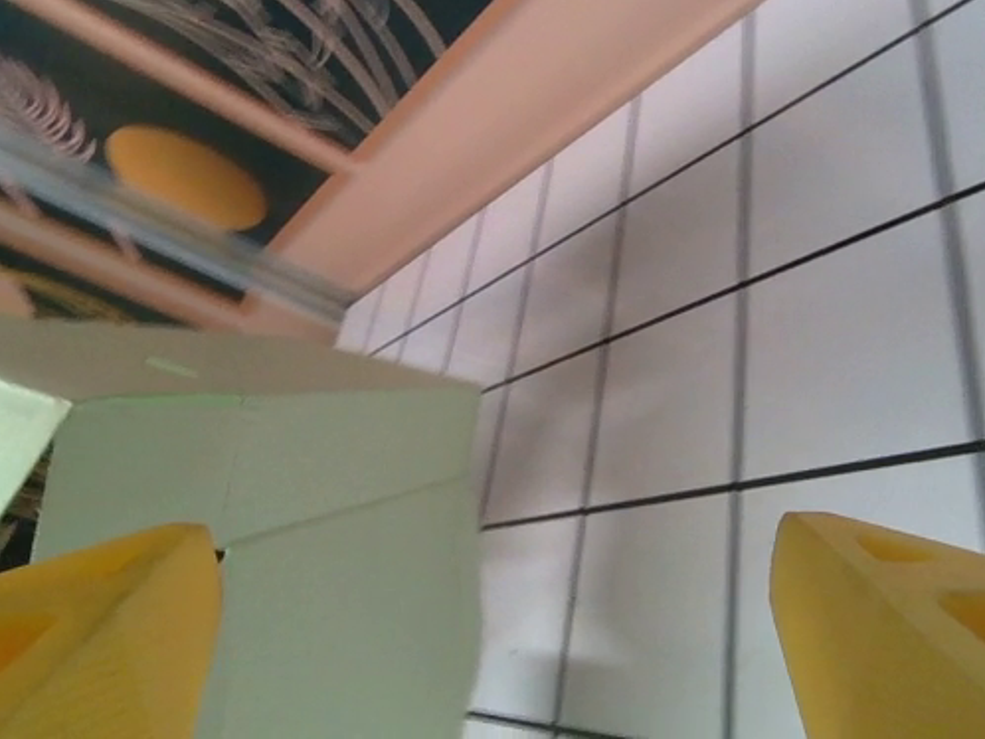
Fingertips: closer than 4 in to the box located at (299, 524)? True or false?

false

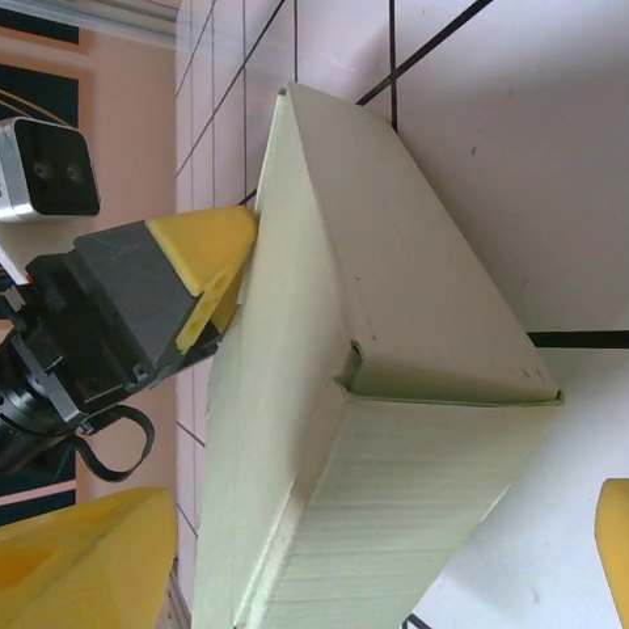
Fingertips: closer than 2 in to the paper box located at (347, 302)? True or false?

true

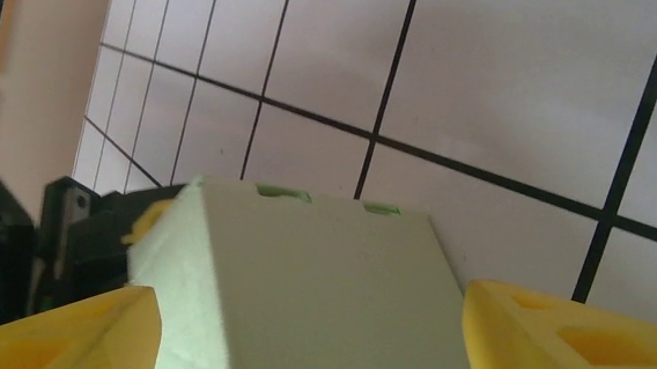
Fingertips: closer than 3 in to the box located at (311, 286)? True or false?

true

